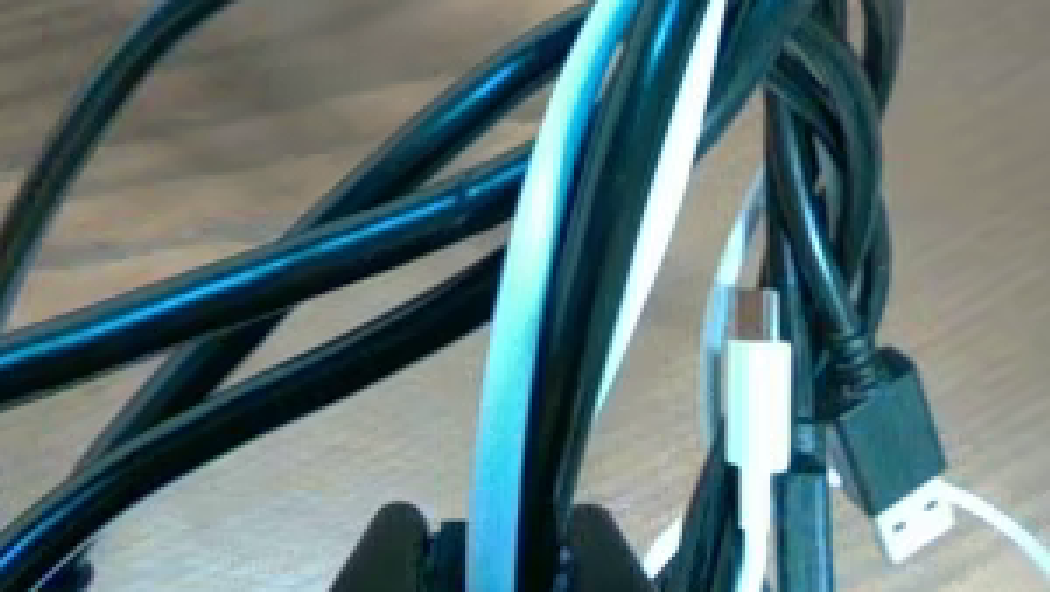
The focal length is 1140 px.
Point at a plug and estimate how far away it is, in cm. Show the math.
Pixel: (890, 460)
Edges: (842, 469), (937, 442)
Span in the image = √((937 − 842)² + (469 − 442)²) = 99 px
True span ≈ 1.3 cm
Distance = focal length × true span / span in the image = 1140 × 1.3 / 99 = 15.0 cm
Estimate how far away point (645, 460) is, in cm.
31.9
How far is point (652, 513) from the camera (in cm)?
31.7
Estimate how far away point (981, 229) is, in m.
0.367
